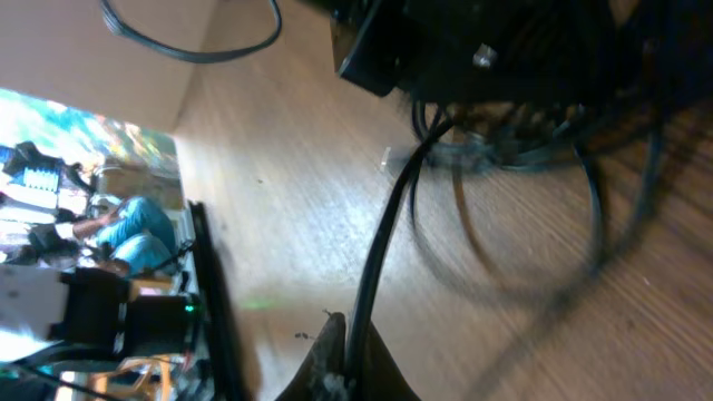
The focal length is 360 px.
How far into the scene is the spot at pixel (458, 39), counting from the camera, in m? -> approximately 0.103 metres
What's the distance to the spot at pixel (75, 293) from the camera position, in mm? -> approximately 312 millimetres
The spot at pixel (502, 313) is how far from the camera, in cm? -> approximately 16.6 centimetres
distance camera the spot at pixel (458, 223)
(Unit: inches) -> approximately 7.6 inches
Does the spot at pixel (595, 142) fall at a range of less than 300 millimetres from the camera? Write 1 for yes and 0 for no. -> 1
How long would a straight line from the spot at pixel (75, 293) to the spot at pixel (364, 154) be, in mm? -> approximately 279 millimetres
